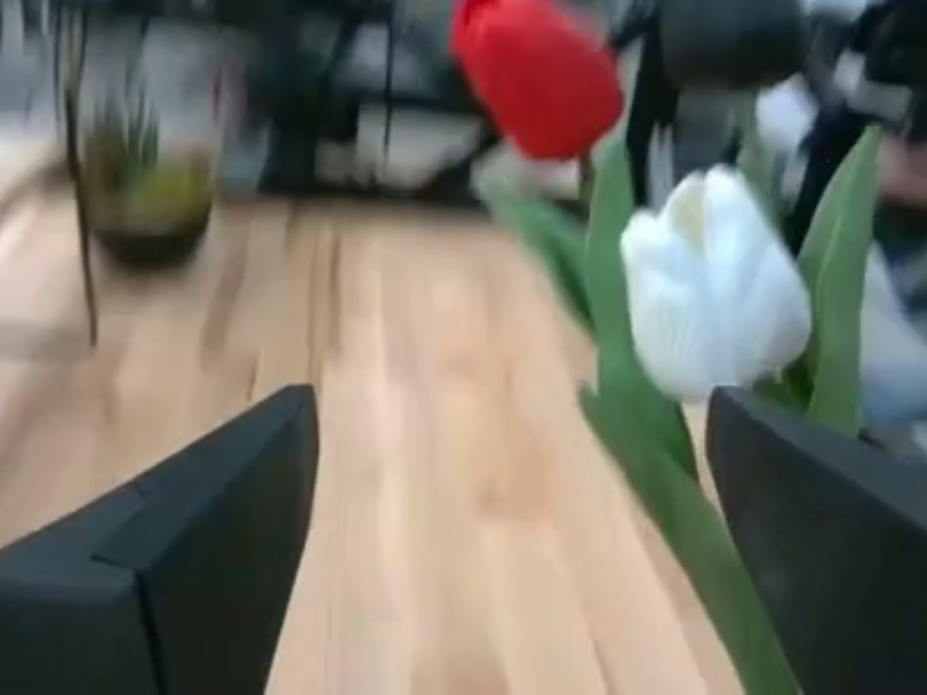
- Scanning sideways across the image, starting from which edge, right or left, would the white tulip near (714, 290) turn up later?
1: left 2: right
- 1
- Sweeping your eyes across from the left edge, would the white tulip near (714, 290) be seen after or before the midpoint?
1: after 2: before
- 1
